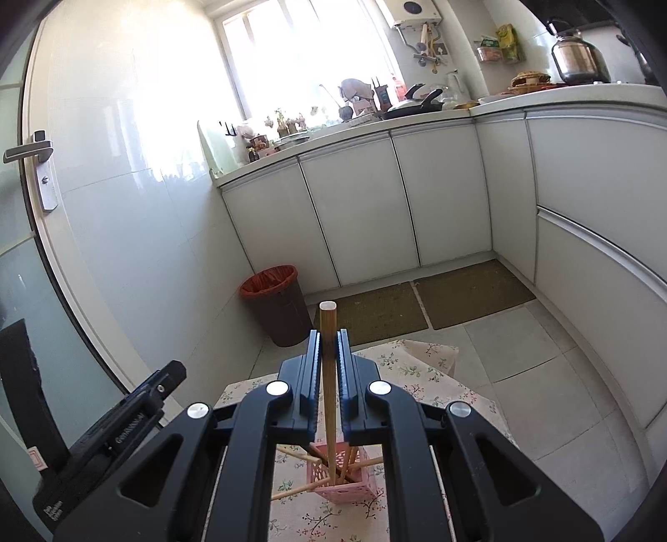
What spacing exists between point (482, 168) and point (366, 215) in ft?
1.932

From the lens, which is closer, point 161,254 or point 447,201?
point 161,254

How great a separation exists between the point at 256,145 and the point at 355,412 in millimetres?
1688

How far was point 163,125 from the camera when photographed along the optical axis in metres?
0.707

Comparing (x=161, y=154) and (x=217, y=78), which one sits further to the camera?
(x=217, y=78)

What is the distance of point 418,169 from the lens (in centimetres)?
97.8

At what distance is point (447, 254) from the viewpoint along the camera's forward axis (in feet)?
3.780

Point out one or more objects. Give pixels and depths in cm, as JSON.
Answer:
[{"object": "pink basket", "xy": [339, 486], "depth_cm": 22.9}]

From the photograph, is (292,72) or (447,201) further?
(292,72)

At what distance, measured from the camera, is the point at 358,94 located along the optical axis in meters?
1.129

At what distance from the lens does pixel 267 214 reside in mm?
1121

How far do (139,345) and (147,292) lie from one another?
157mm

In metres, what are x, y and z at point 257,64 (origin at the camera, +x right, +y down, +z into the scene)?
(-0.500, -1.476, 1.296)

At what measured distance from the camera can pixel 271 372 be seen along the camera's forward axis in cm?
98.9

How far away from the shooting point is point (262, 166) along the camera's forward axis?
1008 millimetres

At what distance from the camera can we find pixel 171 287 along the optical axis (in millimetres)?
699

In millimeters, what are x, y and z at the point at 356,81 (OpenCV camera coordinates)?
(148, -1039, 1088)

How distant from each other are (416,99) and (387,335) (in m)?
1.143
